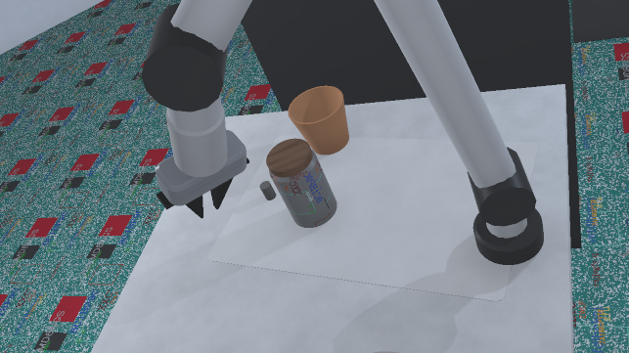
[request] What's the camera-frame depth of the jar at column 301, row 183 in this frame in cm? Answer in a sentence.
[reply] The distance between the lens and the jar at column 301, row 183 is 83.8 cm.
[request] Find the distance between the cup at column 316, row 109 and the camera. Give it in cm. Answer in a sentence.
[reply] The camera's distance to the cup at column 316, row 109 comes out to 102.7 cm.
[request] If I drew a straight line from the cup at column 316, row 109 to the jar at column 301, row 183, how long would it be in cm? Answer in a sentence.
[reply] Taking depth into account, the cup at column 316, row 109 and the jar at column 301, row 183 are 22.4 cm apart.
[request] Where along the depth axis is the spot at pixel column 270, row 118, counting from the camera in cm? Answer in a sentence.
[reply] In this image, the depth of the spot at pixel column 270, row 118 is roughly 112.9 cm.
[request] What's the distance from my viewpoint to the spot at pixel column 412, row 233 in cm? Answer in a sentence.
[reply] Relative to the camera, the spot at pixel column 412, row 233 sits at a depth of 83.8 cm.
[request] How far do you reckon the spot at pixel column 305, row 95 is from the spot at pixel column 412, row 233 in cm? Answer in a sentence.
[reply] The spot at pixel column 412, row 233 lies at a distance from the spot at pixel column 305, row 95 of about 30.6 cm.
